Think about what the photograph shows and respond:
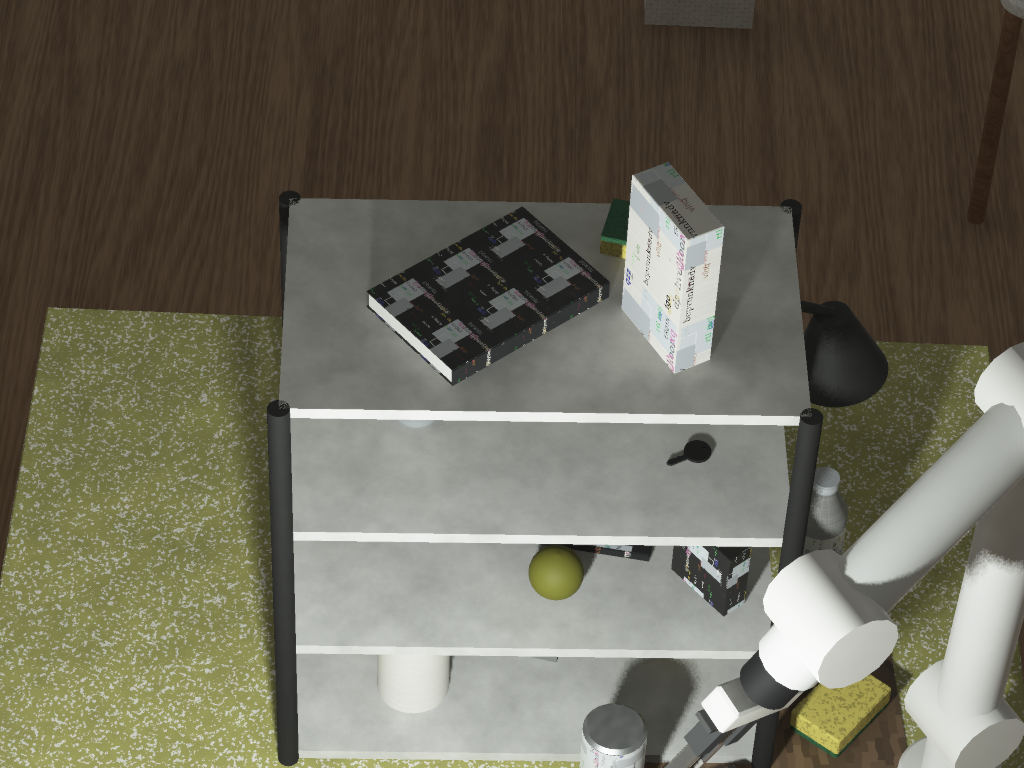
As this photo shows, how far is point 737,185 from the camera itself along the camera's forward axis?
5.234 meters

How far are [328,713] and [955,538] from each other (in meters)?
0.808

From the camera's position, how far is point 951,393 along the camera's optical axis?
151.28 inches

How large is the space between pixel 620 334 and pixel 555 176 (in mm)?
2119

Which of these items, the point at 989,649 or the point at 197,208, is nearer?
the point at 989,649

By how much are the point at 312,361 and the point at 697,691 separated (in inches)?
26.11

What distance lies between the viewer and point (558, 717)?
347.9cm

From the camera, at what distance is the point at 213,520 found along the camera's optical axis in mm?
3672

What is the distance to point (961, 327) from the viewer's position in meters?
5.032

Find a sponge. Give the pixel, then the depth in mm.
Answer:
(839, 713), 3473 mm

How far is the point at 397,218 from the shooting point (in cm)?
323.5

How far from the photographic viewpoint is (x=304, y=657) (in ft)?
11.560

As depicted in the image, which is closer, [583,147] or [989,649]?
[989,649]

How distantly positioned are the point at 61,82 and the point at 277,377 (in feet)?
5.463

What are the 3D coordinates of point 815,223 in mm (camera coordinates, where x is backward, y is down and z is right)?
(-5180, -253, 478)

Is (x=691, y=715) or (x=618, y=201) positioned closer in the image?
(x=618, y=201)

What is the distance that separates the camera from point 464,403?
120.76 inches

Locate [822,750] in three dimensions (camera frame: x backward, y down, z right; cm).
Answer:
(-347.6, 38.8, 32.8)
